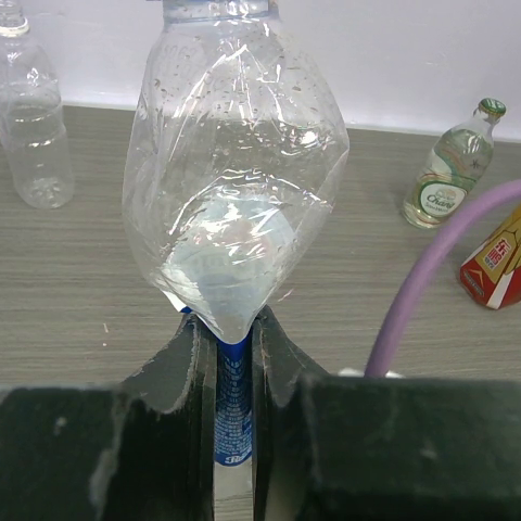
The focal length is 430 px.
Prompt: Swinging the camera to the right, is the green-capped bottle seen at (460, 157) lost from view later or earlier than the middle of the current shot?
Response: Later

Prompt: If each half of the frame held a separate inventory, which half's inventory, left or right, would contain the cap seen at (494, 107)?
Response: Right

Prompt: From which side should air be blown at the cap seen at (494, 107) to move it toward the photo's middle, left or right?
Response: Right

